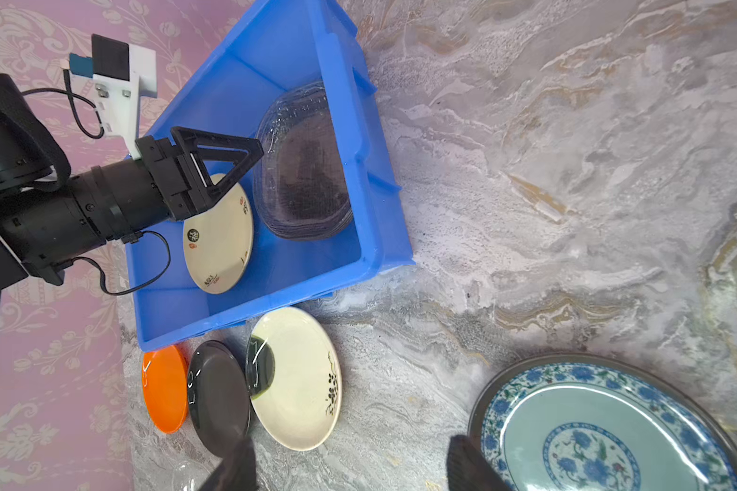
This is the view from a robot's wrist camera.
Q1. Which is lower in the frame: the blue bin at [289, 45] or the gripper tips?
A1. the gripper tips

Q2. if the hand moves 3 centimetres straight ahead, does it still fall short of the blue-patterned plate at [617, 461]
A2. yes

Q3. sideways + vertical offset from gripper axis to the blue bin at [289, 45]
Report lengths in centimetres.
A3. left: 6.0 centimetres, up: 13.5 centimetres

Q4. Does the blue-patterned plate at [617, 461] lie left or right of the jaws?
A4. right

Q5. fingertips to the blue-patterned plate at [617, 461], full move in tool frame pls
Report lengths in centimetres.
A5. right: 17.9 centimetres, down: 11.2 centimetres, forward: 7.7 centimetres

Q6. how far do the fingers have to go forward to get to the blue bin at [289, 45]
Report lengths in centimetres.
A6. 30.8 centimetres

